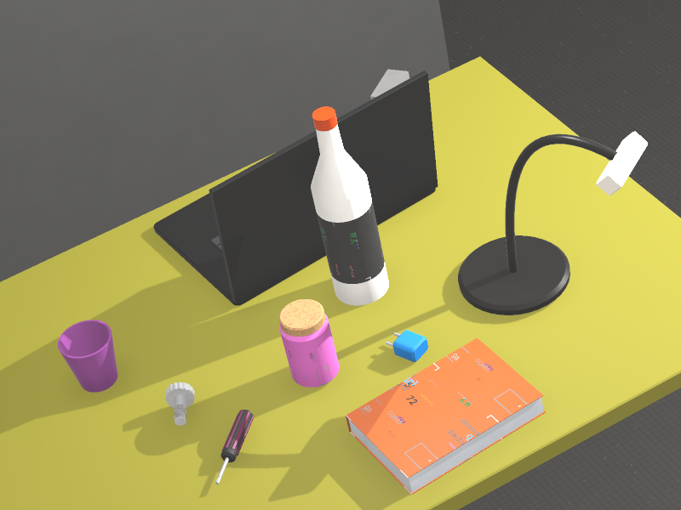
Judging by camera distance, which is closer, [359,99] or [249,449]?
[249,449]

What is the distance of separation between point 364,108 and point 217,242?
1.076 ft

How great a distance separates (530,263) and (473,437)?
0.335 metres

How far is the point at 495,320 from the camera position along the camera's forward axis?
2.393 meters

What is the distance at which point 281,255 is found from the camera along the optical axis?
249.4 cm

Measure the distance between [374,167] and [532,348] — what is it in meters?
0.358

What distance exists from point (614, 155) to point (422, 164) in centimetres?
42.1

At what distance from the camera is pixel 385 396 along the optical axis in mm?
2277

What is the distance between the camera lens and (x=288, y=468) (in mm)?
2254

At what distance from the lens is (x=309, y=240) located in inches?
98.87

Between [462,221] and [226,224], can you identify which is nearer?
[226,224]

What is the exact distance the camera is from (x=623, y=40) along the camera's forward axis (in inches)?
173.04

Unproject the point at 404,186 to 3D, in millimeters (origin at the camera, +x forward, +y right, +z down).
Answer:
(2570, 92, -98)

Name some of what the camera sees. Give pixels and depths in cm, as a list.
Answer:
- jar (308,343): 229.8 cm
- book (445,415): 223.4 cm

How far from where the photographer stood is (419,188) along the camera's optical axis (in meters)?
2.592

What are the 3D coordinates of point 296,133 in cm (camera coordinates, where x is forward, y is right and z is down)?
(294.1, -7.2, -20.0)

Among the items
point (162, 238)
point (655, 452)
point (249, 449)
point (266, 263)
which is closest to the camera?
point (249, 449)

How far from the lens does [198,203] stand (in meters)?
2.678
